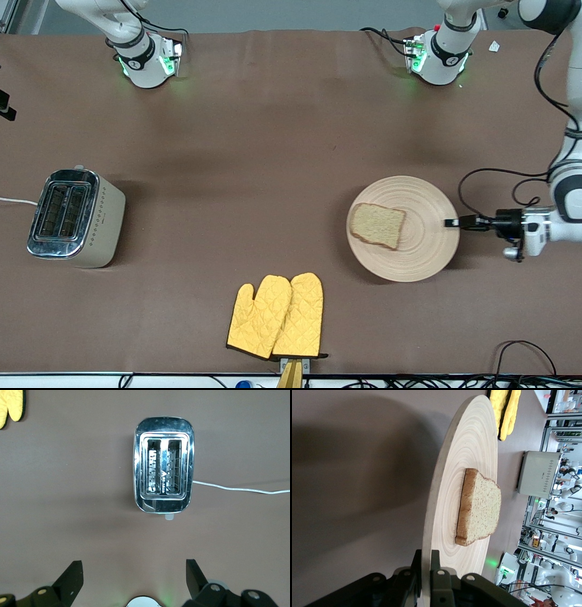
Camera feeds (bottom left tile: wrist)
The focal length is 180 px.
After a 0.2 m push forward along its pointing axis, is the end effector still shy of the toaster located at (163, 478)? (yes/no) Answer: yes
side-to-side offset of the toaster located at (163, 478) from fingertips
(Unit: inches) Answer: right 2.3
